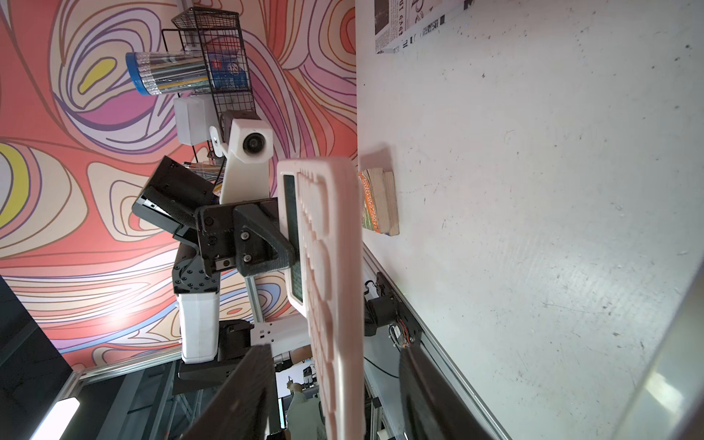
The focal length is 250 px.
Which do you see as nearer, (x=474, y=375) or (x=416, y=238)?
(x=474, y=375)

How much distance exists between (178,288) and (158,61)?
1.297 ft

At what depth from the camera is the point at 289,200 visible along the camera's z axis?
206mm

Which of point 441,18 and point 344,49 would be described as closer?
point 441,18

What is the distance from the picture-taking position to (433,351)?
487 millimetres

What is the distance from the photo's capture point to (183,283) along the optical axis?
1.098 ft

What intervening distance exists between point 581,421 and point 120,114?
90.9cm

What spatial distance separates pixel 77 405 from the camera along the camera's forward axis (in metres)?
0.680

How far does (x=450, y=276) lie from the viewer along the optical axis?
1.326 feet

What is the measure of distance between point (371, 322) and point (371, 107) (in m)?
0.469

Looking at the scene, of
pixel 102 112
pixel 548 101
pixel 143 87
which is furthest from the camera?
pixel 102 112

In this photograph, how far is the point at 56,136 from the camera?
54.5 centimetres

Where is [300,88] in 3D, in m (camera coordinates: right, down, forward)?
(-0.105, -0.327, 0.658)

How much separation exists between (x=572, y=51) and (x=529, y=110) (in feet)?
0.163

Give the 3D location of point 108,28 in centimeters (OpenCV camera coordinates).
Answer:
(-48.0, -37.0, 50.9)

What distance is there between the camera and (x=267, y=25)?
587 mm

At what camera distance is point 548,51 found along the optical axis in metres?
0.223

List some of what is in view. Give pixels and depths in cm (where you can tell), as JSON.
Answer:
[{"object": "orange book", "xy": [379, 201], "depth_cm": 52.5}, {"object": "calculator", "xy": [327, 247]}]
